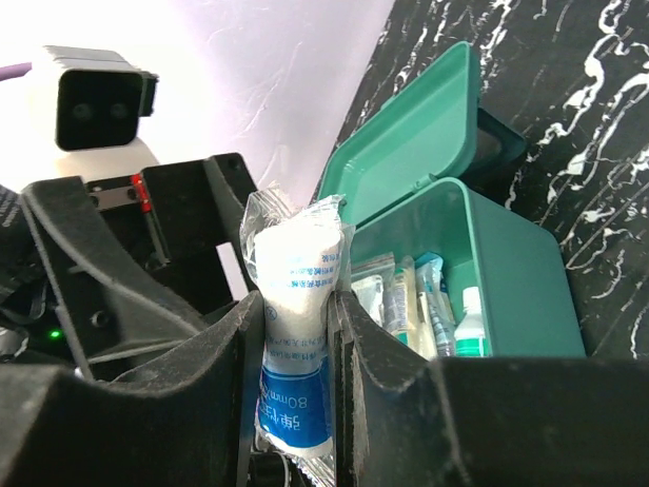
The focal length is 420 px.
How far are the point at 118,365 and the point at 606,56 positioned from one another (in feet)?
1.37

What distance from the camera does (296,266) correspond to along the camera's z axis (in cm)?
12.8

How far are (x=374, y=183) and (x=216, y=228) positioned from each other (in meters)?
0.25

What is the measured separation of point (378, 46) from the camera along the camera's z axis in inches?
26.17

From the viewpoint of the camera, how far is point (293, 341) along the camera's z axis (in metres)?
0.14

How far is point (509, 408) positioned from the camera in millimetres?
31

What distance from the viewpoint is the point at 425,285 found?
0.40m

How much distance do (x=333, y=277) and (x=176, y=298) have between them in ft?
0.22

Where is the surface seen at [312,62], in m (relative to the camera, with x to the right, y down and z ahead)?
(-0.020, -0.293, 0.674)

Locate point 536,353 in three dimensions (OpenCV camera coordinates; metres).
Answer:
(0.131, 0.068, 0.254)

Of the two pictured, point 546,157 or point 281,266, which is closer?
point 281,266

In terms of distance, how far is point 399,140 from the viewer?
438mm

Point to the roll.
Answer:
(295,320)

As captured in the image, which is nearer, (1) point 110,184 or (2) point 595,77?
(1) point 110,184

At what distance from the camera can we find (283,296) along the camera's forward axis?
0.13 m

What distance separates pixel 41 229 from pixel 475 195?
244 mm

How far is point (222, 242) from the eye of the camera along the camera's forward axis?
234 millimetres
